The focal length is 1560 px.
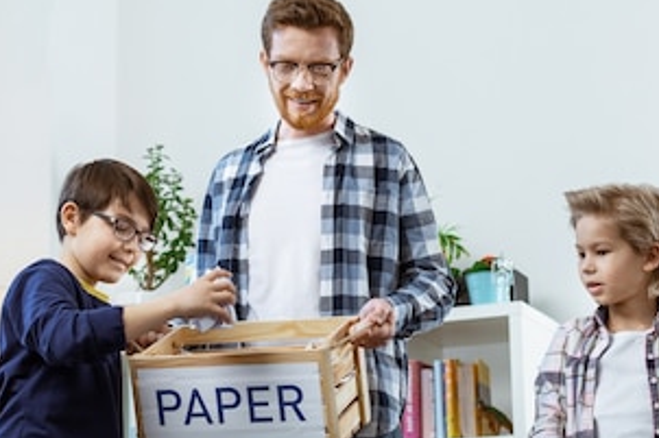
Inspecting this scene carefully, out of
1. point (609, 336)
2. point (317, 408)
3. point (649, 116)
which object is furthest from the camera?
point (649, 116)

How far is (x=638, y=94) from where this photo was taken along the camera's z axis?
3930 millimetres

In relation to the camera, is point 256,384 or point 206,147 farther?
point 206,147

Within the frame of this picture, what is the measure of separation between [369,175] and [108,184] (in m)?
0.37

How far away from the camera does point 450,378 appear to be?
366cm

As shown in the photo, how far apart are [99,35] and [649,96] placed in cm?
161

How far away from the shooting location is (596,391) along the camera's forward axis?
8.10 feet

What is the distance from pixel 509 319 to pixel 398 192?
1452mm

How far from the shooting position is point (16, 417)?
207cm

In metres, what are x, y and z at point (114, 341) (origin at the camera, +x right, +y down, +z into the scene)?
(-0.27, 0.16, 1.99)

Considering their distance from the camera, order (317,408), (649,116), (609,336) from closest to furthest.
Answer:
(317,408)
(609,336)
(649,116)

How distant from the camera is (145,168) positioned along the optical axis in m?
4.43

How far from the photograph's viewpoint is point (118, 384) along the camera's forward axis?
7.13 ft

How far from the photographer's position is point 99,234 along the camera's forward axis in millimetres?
2209

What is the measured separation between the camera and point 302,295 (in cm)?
211

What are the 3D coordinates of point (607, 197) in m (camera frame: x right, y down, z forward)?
(0.47, -0.04, 2.61)

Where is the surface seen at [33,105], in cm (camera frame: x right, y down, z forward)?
(-80, -31, 426)

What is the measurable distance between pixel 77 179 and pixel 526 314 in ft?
5.30

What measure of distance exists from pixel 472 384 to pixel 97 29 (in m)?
1.61

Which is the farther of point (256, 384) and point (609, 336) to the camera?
point (609, 336)

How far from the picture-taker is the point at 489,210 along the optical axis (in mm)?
4021

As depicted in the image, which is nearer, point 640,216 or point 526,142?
point 640,216

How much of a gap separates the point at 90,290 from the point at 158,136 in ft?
7.21
